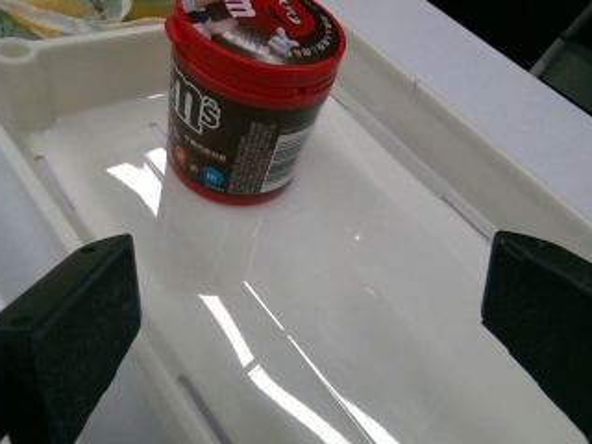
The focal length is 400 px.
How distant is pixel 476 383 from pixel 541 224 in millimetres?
93

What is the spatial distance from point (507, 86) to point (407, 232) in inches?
9.31

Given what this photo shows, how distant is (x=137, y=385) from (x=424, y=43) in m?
0.36

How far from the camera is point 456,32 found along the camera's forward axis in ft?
1.33

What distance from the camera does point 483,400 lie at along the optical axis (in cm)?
17.0

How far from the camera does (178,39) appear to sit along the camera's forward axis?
13.4 centimetres

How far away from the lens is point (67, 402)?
6.2 cm

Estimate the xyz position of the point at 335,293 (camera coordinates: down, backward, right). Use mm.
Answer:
(31, -178, 17)

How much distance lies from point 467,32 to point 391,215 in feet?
0.98

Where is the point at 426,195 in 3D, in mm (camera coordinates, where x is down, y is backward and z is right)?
(-15, -236, 75)

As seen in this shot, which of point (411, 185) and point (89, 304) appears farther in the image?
point (411, 185)

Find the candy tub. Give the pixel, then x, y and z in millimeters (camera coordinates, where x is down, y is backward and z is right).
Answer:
(250,98), at (-42, -138, -16)

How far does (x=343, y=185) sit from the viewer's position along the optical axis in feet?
0.72

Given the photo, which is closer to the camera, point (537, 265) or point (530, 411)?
point (537, 265)

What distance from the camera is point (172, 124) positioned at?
0.17 metres

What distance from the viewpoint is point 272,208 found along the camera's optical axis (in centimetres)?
19.5

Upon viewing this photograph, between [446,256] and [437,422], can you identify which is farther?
[446,256]

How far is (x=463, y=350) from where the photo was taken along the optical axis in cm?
18.1
